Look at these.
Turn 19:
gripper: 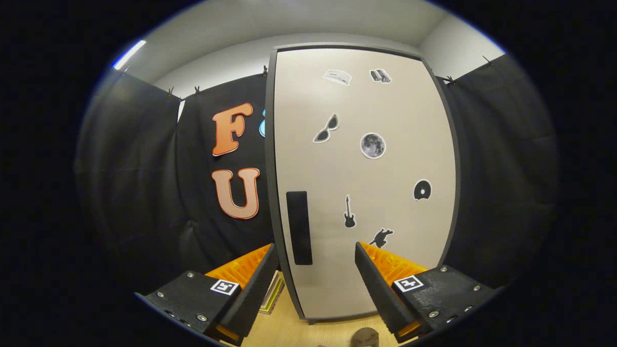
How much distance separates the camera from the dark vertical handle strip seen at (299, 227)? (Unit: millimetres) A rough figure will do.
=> 261 millimetres
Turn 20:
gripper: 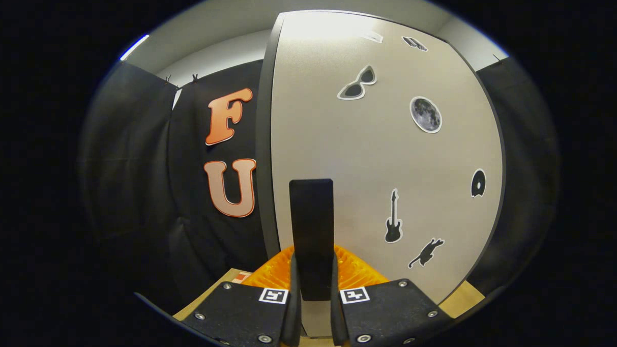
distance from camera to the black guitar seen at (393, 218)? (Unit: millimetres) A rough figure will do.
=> 144 millimetres
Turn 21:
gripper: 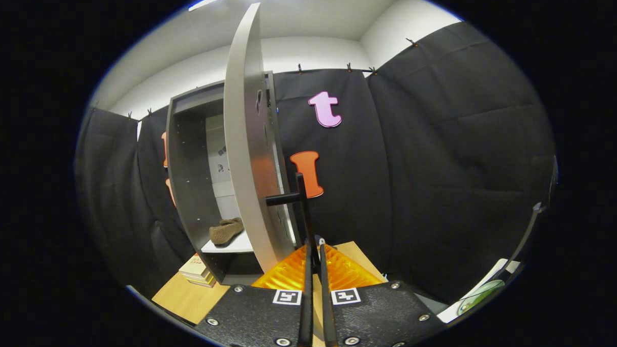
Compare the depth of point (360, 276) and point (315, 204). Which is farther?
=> point (315, 204)
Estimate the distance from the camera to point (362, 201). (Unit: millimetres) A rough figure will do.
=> 906 millimetres
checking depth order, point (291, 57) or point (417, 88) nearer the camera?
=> point (417, 88)
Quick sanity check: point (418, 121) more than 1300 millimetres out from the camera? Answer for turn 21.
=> no
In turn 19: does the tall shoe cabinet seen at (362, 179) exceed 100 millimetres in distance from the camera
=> yes
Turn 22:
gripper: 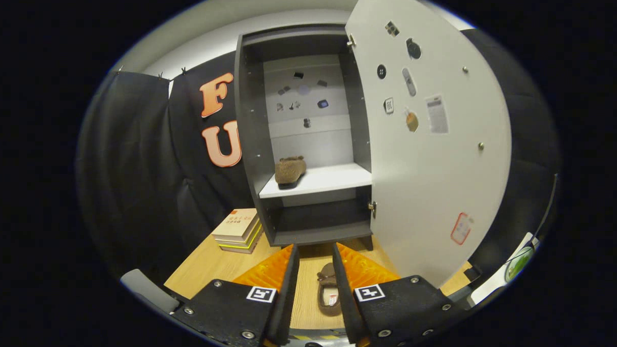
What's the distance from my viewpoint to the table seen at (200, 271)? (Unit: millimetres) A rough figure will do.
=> 417 millimetres
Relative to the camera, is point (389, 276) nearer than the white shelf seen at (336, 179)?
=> yes
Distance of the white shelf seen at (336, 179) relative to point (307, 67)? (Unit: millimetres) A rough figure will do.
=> 575 millimetres
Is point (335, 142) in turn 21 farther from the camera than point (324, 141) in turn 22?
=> yes
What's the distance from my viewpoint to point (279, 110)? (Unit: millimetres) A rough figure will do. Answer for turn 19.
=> 266 millimetres
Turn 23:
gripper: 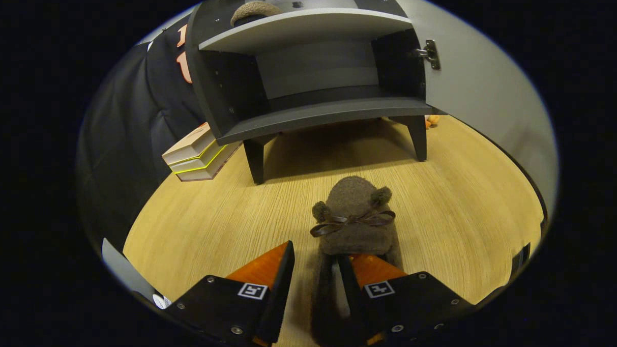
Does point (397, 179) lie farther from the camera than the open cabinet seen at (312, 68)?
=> no
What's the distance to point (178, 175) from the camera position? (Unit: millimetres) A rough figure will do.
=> 361 millimetres
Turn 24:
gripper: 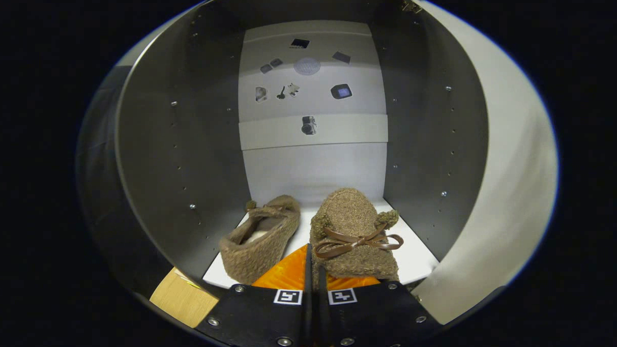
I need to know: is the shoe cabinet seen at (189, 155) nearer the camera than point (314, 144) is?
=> yes
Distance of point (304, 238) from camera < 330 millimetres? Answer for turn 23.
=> yes
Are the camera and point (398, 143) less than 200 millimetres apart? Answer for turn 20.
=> yes
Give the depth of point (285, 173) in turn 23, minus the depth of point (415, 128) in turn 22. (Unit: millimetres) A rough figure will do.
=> 76 millimetres
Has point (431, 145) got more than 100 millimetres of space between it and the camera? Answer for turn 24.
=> yes
